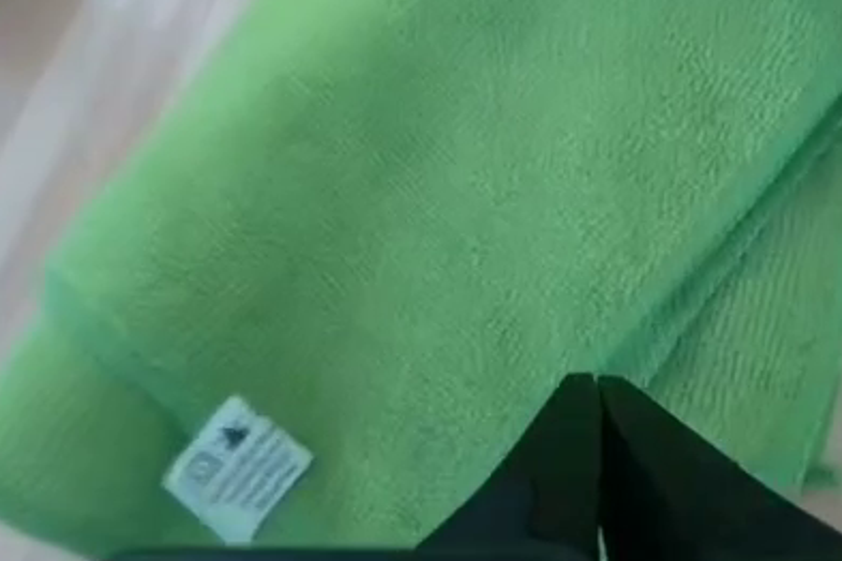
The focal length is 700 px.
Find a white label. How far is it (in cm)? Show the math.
Position in the image: (236, 459)
Opposite edges: (197, 517), (276, 424)
Span in the image = sqrt((276 - 197)^2 + (517 - 424)^2) = 122 px
Actual span ≈ 2.3 cm
Distance = focal length * actual span / span in the image = 700 * 2.3 / 122 = 13.2 cm
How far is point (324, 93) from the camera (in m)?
0.15
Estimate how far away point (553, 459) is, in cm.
7.8
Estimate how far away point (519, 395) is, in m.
0.14
